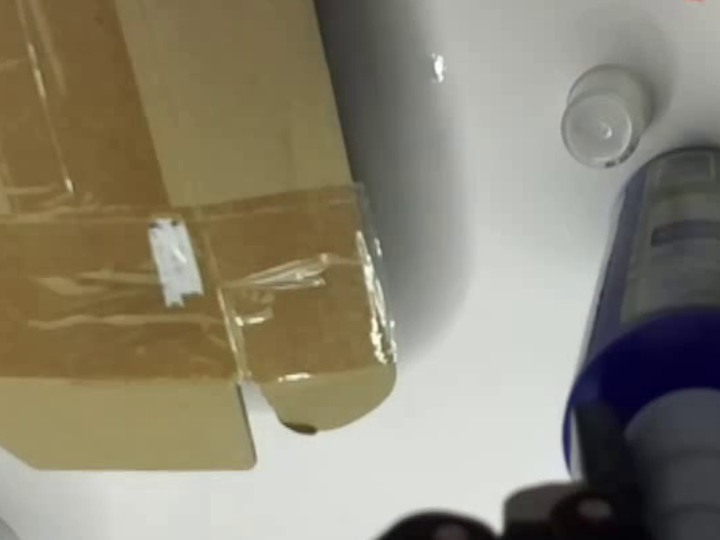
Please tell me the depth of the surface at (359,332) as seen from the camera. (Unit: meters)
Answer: 0.274 m or so.
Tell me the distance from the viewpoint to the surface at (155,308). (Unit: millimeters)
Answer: It's about 283 mm away.
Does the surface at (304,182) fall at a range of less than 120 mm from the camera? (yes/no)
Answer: No.
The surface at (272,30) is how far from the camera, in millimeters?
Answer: That's 245 mm.
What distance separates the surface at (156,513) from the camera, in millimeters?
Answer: Its depth is about 389 mm.
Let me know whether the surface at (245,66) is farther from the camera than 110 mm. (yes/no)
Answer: Yes.
